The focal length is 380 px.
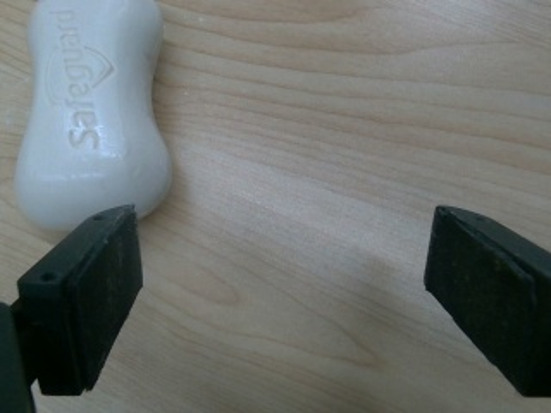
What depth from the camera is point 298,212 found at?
0.13m

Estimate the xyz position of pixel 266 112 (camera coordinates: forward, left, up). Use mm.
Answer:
(144, 4, 36)

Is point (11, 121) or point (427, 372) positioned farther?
point (11, 121)

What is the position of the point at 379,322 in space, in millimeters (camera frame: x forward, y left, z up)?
(121, -33, -37)

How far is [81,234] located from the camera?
0.08m

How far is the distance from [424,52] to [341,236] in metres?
0.08

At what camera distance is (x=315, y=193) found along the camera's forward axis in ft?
0.44

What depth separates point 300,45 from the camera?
15.3cm

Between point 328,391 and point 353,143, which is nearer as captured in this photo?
point 328,391

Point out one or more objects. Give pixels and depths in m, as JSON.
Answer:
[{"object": "bar", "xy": [92, 110], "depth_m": 0.111}]

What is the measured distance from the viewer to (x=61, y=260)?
67 mm

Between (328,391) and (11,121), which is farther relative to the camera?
(11,121)

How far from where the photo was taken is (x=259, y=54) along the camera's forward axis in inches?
6.00

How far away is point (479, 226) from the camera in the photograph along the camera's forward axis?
0.272ft

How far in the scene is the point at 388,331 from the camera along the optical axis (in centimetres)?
12.1

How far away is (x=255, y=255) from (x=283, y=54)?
8.3cm

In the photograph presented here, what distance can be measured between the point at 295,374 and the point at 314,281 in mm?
30

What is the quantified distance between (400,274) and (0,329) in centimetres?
10.9
